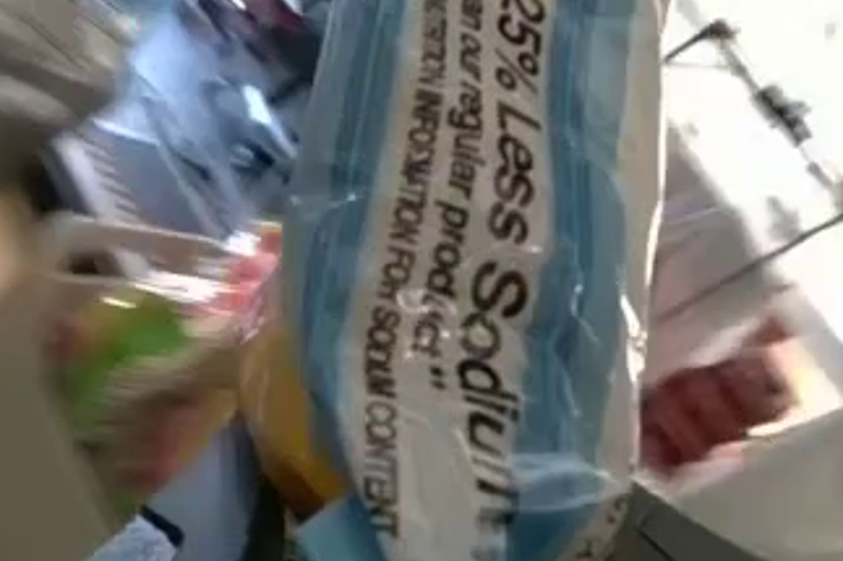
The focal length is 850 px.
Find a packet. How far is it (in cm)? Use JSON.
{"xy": [442, 361], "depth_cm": 6.9}
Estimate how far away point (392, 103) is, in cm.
7.0
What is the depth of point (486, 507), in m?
0.066
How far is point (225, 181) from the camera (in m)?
3.434
